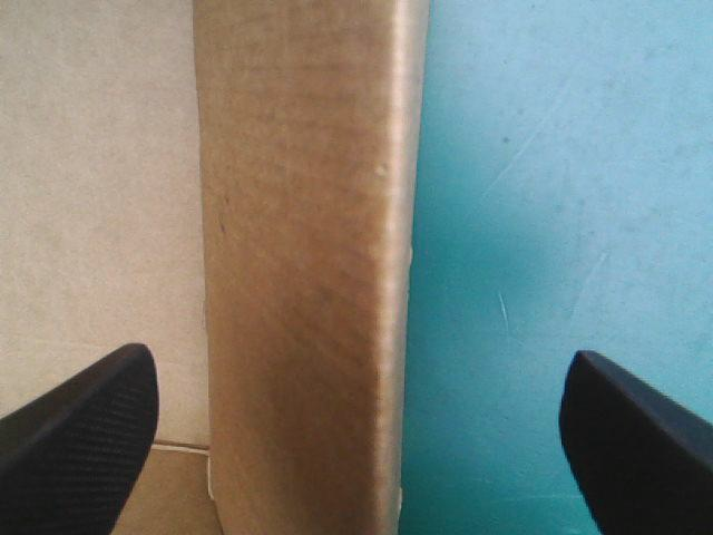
estimated depth of pixel x=199, y=211	191 millimetres
pixel x=574, y=399 z distance from camera	116 millimetres
depth gap pixel x=168, y=450 vs pixel x=155, y=100	28 millimetres
camera range to pixel x=158, y=91	184 millimetres
pixel x=121, y=155 depth from viewpoint	191 millimetres
pixel x=110, y=151 camera range	191 millimetres
